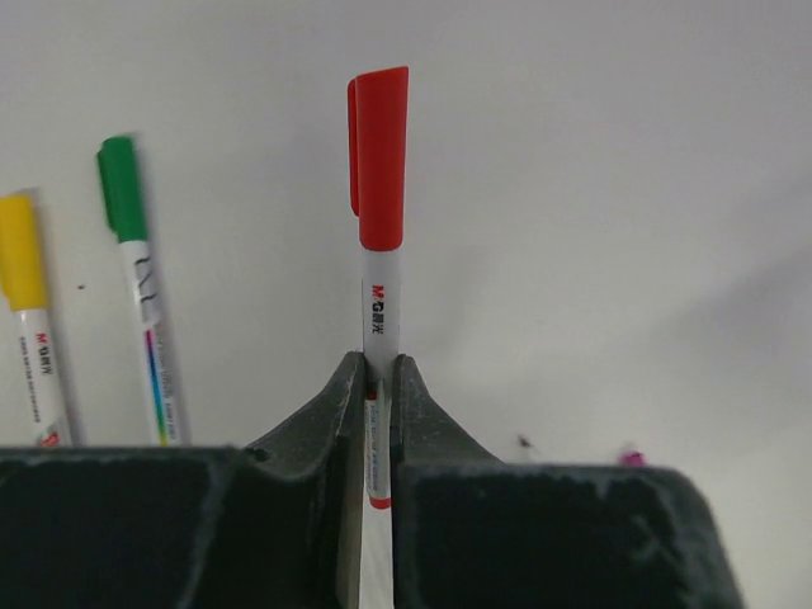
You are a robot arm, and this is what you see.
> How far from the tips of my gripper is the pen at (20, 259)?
Approximately 148 mm.
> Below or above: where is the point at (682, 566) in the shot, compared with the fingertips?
Below.
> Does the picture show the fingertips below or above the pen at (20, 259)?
Below.
